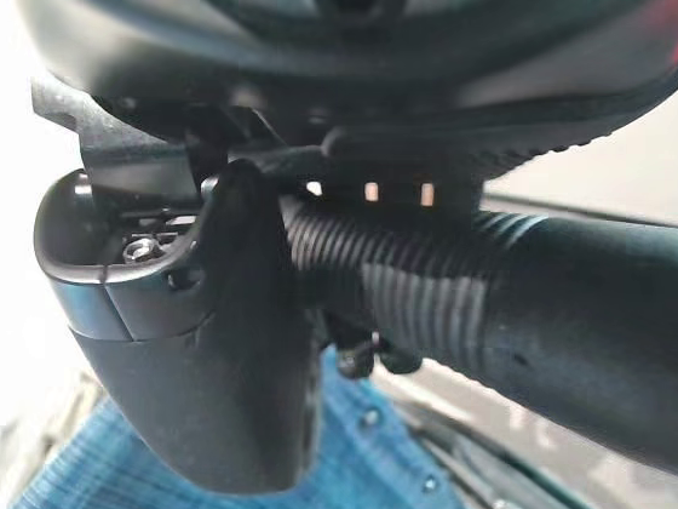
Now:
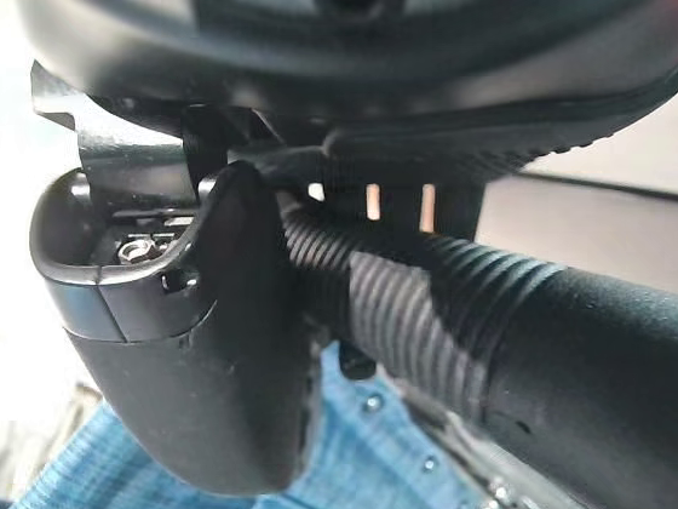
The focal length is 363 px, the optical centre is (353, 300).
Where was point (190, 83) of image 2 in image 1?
on the gripper
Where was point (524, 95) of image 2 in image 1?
on the gripper
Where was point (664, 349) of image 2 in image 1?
on the gripper
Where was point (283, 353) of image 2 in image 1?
on the gripper
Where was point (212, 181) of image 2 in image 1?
on the gripper
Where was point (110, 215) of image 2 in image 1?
on the gripper
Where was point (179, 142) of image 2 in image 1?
moved
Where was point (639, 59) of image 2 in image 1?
on the gripper
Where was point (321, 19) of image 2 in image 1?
on the gripper
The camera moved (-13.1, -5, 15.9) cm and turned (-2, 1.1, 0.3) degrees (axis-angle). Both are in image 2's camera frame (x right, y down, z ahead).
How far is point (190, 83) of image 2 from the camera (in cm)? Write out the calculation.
In image 1: it moves with the camera, so can't triangulate
Depth ≈ 4.8 cm
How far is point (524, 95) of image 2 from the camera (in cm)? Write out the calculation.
In image 1: it moves with the camera, so can't triangulate
Depth ≈ 5.1 cm
